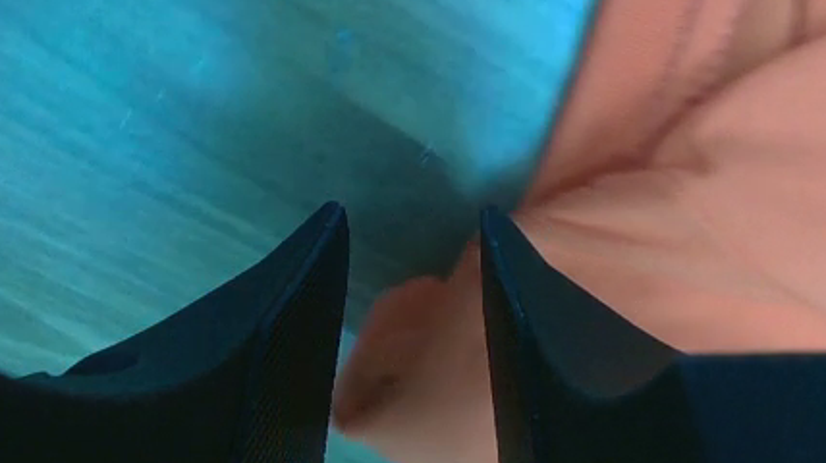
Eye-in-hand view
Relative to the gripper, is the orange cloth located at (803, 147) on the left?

Nope

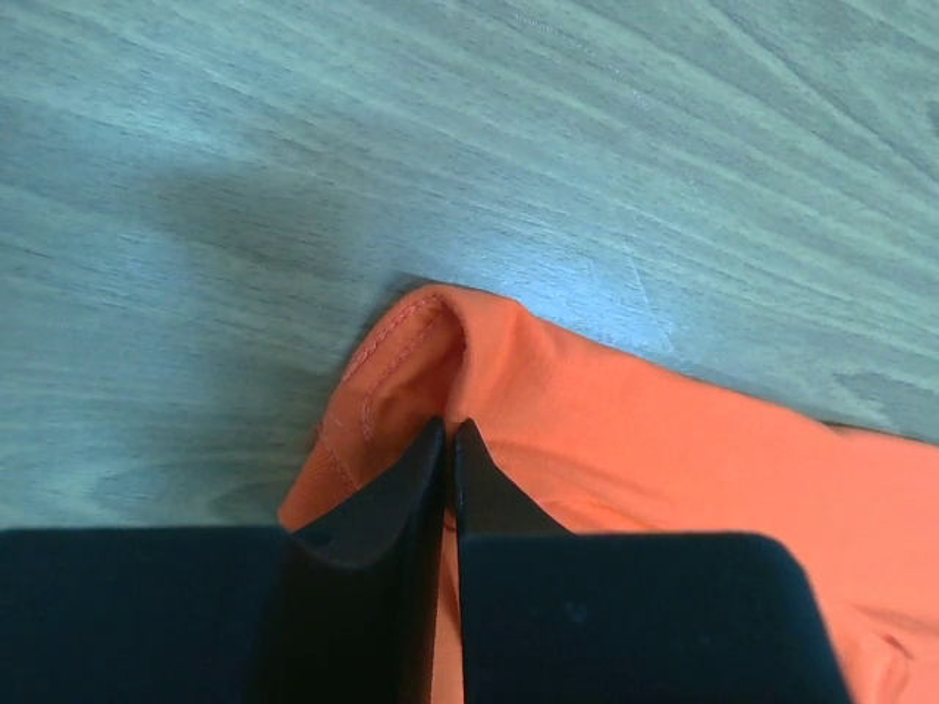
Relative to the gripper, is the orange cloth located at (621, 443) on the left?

Nope

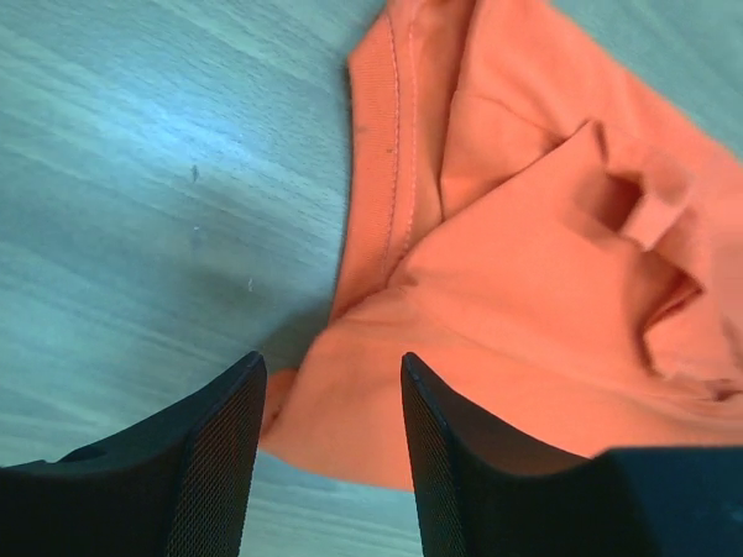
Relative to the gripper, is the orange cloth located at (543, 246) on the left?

Nope

